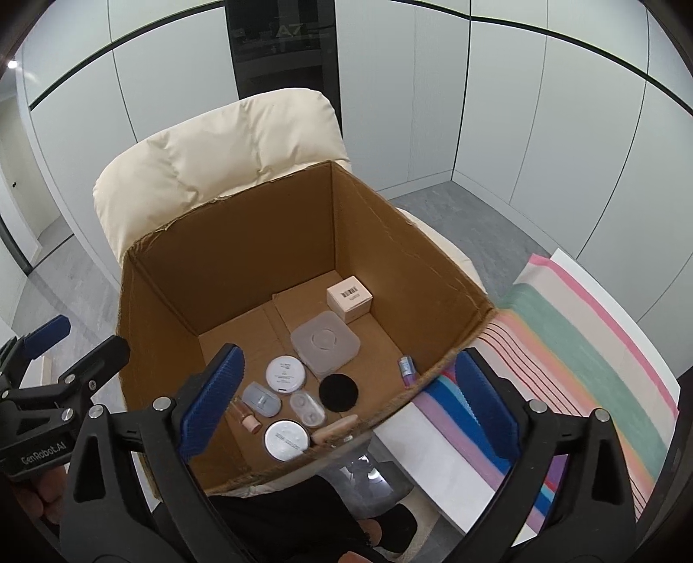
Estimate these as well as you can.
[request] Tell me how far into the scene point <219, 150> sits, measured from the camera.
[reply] 417 mm
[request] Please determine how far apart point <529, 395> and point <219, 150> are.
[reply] 644 mm
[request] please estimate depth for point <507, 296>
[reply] 411 mm
